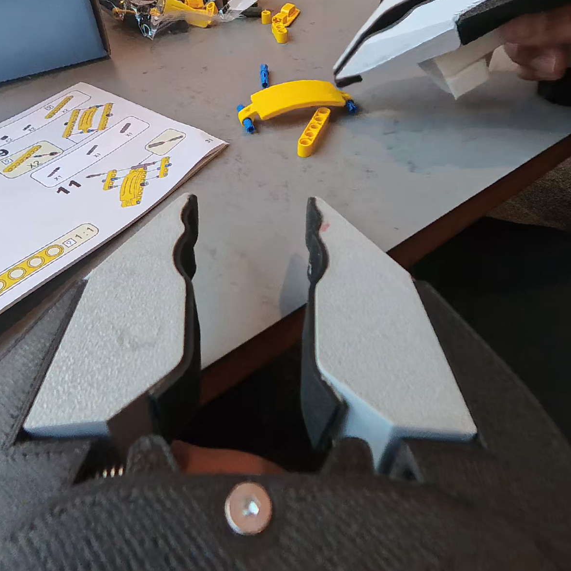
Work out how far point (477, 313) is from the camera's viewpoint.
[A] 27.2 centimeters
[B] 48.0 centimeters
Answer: A
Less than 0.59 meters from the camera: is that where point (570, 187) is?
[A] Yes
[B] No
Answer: B
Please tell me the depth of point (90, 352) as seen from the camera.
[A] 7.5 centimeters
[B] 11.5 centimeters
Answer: A
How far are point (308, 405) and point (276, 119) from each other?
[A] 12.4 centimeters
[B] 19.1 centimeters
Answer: B
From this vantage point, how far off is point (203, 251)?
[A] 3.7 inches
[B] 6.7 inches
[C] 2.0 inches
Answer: B
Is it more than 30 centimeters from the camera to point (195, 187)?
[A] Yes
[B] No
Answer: B
